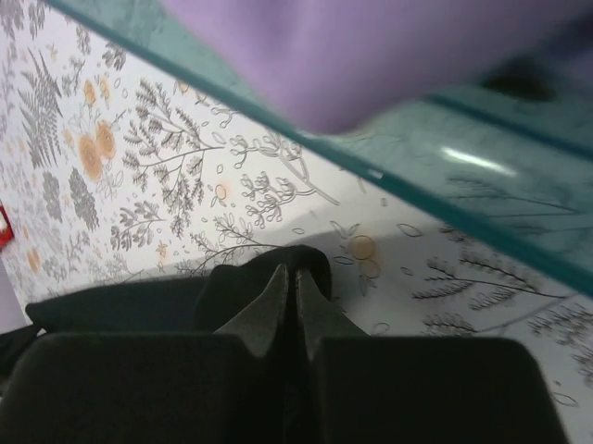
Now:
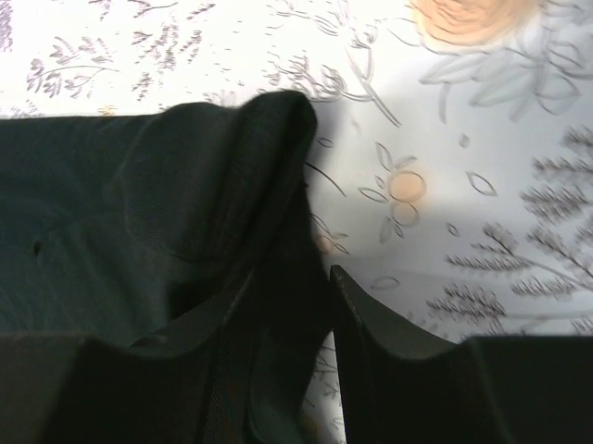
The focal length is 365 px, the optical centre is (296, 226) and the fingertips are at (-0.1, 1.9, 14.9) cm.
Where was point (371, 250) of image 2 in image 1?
[359, 304]
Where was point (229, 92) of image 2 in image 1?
[228, 214]
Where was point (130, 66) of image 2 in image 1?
[166, 214]
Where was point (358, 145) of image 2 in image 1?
[319, 227]
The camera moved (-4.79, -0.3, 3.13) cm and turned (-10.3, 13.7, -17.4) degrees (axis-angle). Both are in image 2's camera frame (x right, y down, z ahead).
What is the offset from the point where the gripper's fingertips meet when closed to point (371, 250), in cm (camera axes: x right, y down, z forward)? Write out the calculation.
Same point in image 1: (359, 304)
Lens distortion: small
With the camera's turn undone = (359, 304) rotated by (10.3, -13.7, 17.4) degrees = (256, 239)
Shift in x = 256 - 371 = -115 px
Pixels from centre = 256 - 296 = -40 px
Depth = (focal length * move right - pixels from centre * move ahead) / shift = (365 * (-4.79) - (-40) * 3.13) / (-115) = (-1748.35 - (-125.2)) / (-115) = -1623.15 / (-115) = 14.1 cm
Right of the camera = (x - centre x) * depth / focal length = (371 - 296) * 14.1 / 365 = 2.9 cm
Down from the camera = (y - centre y) * depth / focal length = (250 - 226) * 14.1 / 365 = 0.9 cm
Offset = (right, down, depth) - fingertips = (2.9, 0.9, 14.1) - (-0.1, 1.9, 14.9) = (3.0, -1.0, -0.8) cm
Would the fingertips close on that exact spot? maybe
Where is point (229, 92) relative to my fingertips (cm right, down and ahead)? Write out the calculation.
Same point in image 1: (228, 214)
Lens distortion: small
With the camera's turn undone = (228, 214) rotated by (10.3, -13.7, 17.4) degrees = (148, 108)
Shift in x = 148 - 229 = -81 px
Pixels from centre = 148 - 296 = -148 px
Depth = (focal length * move right - pixels from centre * move ahead) / shift = (365 * (-4.79) - (-148) * 3.13) / (-81) = (-1748.35 - (-463.24)) / (-81) = -1285.11 / (-81) = 15.9 cm
Right of the camera = (x - centre x) * depth / focal length = (229 - 296) * 15.9 / 365 = -2.9 cm
Down from the camera = (y - centre y) * depth / focal length = (92 - 226) * 15.9 / 365 = -5.8 cm
Offset = (right, down, depth) - fingertips = (-2.9, -5.8, 15.9) - (-0.1, 1.9, 14.9) = (-2.8, -7.7, 1.0) cm
Would the fingertips close on that exact spot? no
